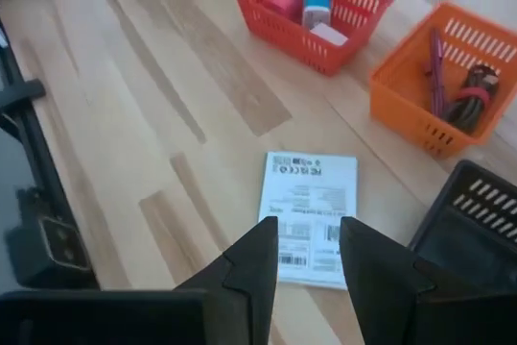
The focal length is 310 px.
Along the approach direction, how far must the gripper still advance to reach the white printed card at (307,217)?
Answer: 13.6 cm.
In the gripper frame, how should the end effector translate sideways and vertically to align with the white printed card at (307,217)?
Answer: 1.2 cm right, then 7.1 cm down.
